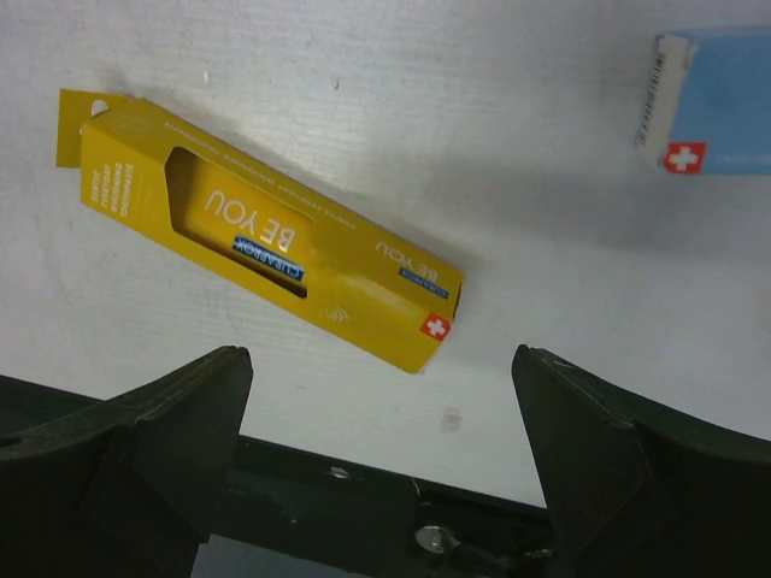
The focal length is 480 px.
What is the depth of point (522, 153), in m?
0.178
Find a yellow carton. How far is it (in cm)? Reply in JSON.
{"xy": [159, 175], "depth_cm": 17.8}
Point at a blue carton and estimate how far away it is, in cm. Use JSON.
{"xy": [705, 123], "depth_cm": 13.0}
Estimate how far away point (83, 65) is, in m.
0.195
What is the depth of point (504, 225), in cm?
19.4
